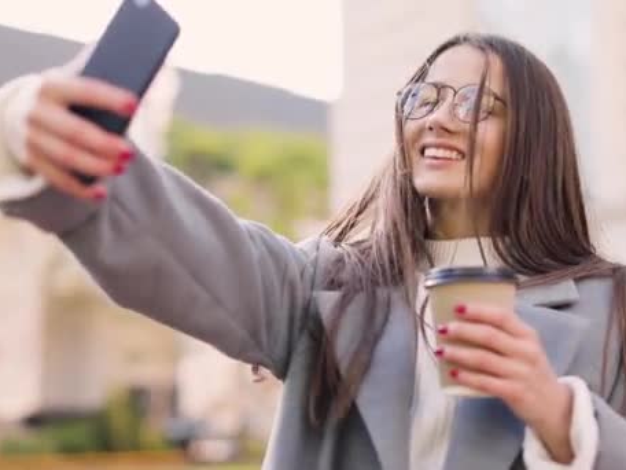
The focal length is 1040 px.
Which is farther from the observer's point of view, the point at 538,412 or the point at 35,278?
the point at 35,278

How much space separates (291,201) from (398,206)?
1294 cm

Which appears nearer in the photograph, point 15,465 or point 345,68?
point 345,68

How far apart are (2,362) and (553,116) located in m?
11.2

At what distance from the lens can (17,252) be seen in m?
11.4

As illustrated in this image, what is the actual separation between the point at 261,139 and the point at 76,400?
14.3 feet

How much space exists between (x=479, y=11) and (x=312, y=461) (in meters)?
3.61

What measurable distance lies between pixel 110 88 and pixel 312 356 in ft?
1.24

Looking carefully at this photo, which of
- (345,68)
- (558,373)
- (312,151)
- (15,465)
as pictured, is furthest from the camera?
(312,151)

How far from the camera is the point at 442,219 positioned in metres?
1.03

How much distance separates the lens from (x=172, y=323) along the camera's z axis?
2.76 feet

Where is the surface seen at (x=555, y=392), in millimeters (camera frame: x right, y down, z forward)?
(186, 121, 794)

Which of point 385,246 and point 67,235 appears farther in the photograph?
point 385,246

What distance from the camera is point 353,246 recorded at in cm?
104

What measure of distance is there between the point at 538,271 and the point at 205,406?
1234 centimetres

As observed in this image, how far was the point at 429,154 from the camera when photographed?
97 cm

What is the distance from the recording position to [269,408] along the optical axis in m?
13.1

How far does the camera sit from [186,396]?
13547mm

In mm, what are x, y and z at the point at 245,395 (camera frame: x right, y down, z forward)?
(-846, 1991, 12926)

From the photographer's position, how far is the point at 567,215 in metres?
1.03

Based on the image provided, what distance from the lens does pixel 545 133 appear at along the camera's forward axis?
100 cm

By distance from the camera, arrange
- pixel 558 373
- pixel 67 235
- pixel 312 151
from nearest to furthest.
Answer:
pixel 67 235 < pixel 558 373 < pixel 312 151

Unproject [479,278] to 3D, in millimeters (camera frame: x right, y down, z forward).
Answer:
(118, 30, 730)
